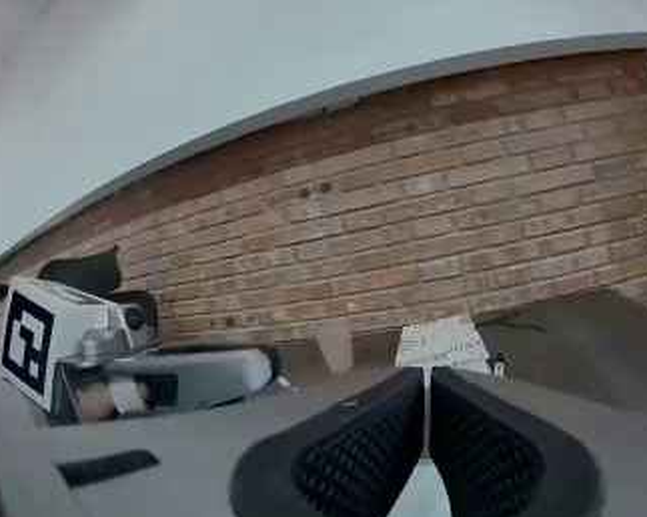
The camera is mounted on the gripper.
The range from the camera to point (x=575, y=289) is 624 millimetres.
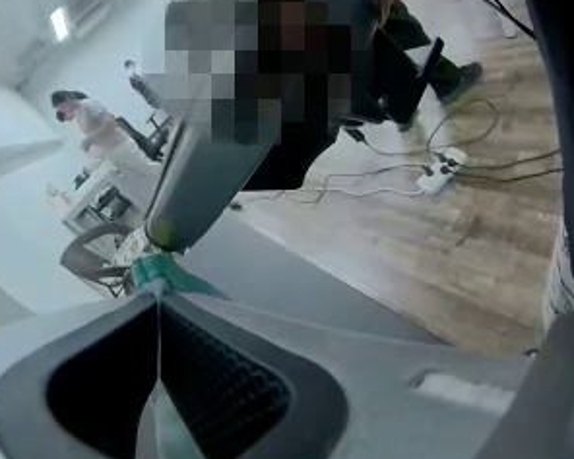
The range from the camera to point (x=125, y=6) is 3325 millimetres.
